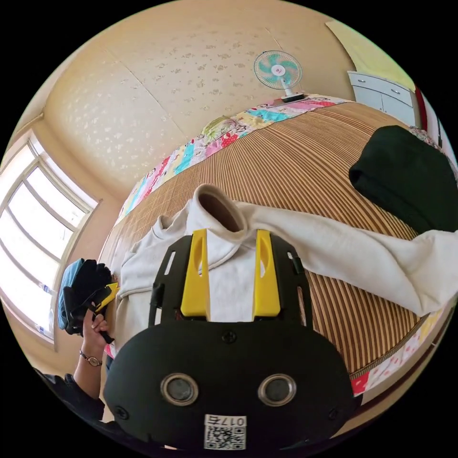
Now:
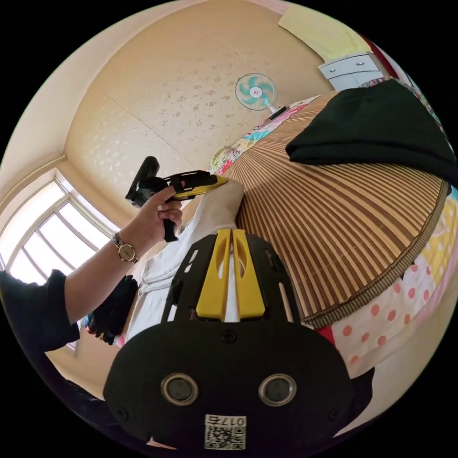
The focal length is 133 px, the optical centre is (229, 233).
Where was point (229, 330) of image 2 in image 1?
on the gripper
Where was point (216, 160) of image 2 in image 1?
[212, 129]
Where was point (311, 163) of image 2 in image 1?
[369, 199]
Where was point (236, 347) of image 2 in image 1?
on the gripper
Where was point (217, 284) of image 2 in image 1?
moved
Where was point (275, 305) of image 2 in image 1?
on the gripper
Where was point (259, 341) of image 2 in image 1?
on the gripper
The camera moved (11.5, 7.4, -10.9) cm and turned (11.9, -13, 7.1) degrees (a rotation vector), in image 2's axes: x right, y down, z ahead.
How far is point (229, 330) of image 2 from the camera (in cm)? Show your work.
Match in image 1: it moves with the camera, so can't triangulate
Estimated depth: about 4.7 cm
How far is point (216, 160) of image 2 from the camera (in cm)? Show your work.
Match in image 1: (212, 129)
Lens distortion: too large to triangulate
Estimated depth: about 113.9 cm
